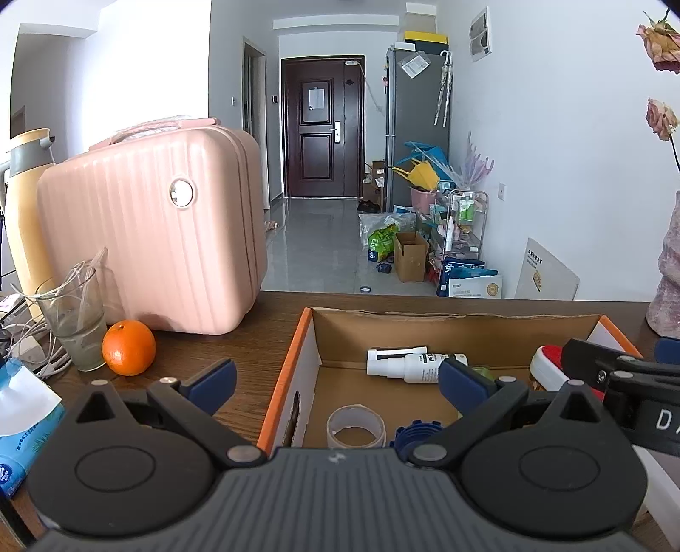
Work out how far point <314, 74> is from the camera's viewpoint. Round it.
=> 374 centimeters.
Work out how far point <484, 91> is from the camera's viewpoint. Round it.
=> 161 centimeters.
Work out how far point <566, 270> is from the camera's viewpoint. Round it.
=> 95 centimeters.
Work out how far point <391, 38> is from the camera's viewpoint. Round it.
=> 337 centimeters.
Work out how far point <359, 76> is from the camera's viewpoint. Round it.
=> 372 centimeters.
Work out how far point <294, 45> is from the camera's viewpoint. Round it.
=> 352 centimeters.
